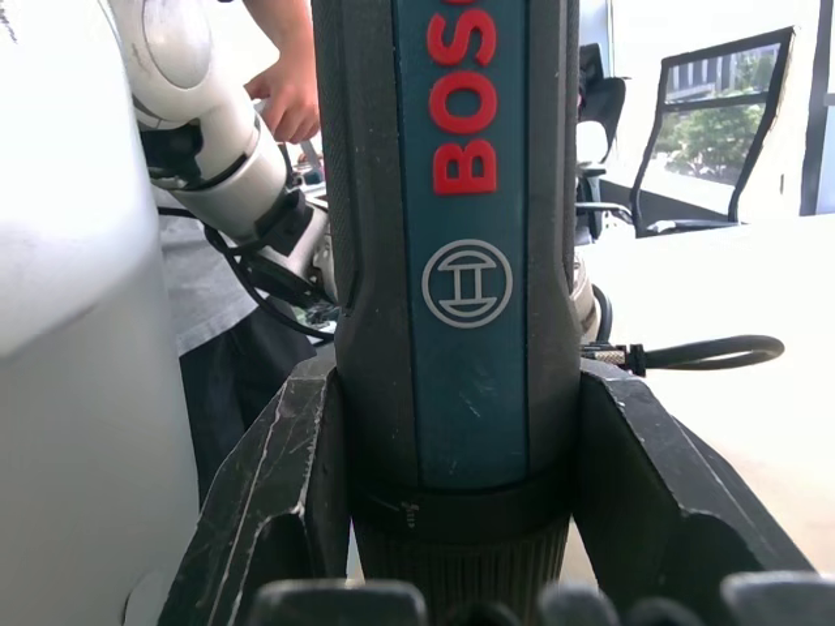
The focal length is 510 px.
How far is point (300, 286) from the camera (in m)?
0.34
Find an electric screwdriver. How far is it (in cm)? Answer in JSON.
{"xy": [448, 97], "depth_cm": 6.1}
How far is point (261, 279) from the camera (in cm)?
34.1
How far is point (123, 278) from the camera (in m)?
0.16
